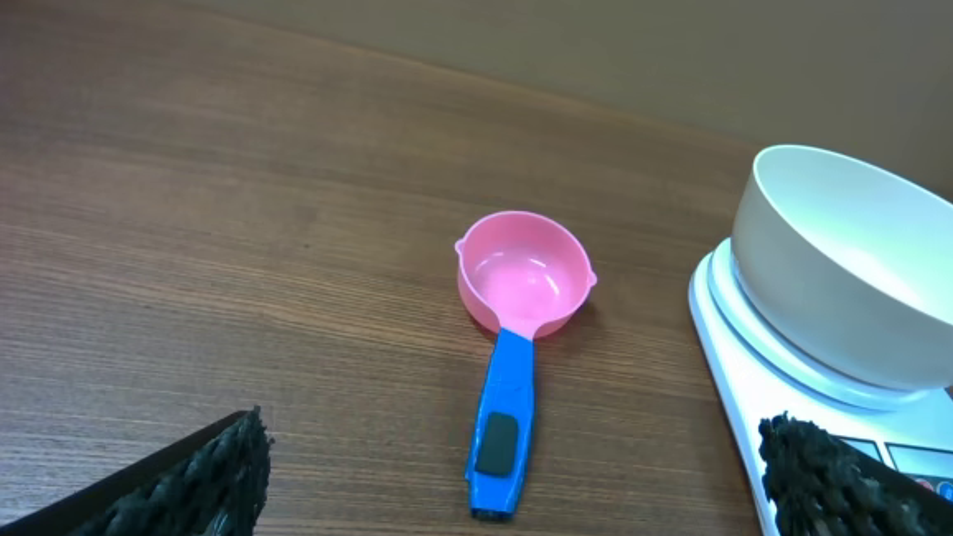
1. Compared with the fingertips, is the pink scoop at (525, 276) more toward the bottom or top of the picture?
Top
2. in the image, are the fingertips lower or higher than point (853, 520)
Higher
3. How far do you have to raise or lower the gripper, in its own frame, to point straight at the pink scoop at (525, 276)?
0.078 meters down
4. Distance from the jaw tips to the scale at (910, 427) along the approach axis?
0.145 meters
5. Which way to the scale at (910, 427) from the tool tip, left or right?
Right
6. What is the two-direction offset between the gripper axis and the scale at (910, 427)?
0.206 meters right, then 0.137 meters down
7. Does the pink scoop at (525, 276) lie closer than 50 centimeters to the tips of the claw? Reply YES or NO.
YES
